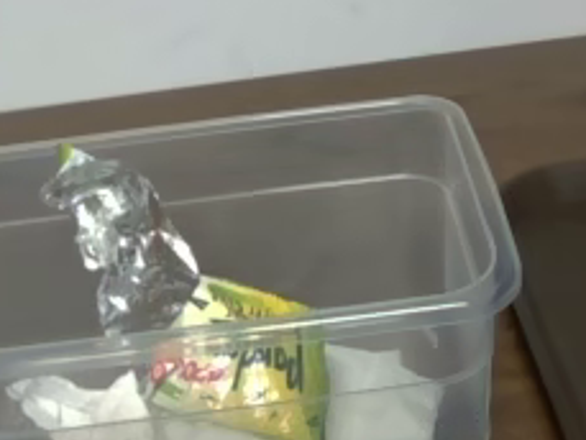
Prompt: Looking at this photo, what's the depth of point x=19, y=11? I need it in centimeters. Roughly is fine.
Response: About 60 centimeters from the camera.

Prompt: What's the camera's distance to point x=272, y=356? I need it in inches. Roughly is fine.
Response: Estimated at 9 inches.

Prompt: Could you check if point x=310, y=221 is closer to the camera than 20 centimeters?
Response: Nope.

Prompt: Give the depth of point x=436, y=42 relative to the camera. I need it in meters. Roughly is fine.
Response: Maybe 0.61 meters.

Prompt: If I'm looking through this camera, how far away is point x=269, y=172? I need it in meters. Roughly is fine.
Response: Depth: 0.34 meters.

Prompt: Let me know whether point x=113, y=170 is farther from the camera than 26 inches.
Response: Nope.

